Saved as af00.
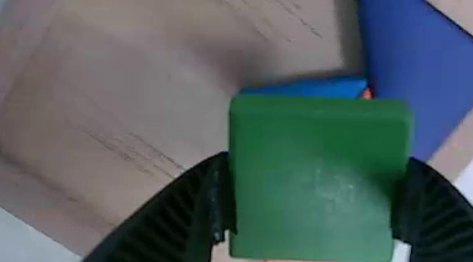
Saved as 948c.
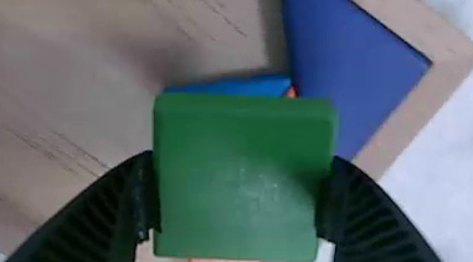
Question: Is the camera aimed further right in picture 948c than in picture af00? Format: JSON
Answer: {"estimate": "yes"}

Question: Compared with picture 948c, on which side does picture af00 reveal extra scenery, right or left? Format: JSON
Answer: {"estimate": "left"}

